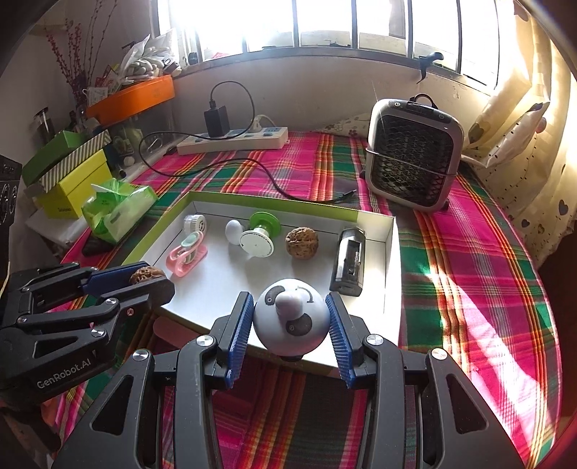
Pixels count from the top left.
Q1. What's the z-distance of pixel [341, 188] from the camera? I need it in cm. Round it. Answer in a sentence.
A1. Along the camera's viewing axis, pixel [341, 188] is 30 cm out.

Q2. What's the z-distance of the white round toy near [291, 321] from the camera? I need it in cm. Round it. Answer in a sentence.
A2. Along the camera's viewing axis, the white round toy near [291, 321] is 10 cm out.

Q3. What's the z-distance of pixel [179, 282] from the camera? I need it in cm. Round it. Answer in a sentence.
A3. Along the camera's viewing axis, pixel [179, 282] is 20 cm out.

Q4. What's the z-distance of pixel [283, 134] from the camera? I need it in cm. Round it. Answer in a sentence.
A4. Along the camera's viewing axis, pixel [283, 134] is 41 cm out.

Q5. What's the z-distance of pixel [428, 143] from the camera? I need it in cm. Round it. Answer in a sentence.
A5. Along the camera's viewing axis, pixel [428, 143] is 19 cm out.

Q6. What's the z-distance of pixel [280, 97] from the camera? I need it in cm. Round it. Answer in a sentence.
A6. Along the camera's viewing axis, pixel [280, 97] is 48 cm out.

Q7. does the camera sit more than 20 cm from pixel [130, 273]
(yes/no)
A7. no

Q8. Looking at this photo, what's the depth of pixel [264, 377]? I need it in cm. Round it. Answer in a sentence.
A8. The distance from the camera to pixel [264, 377] is 14 cm.

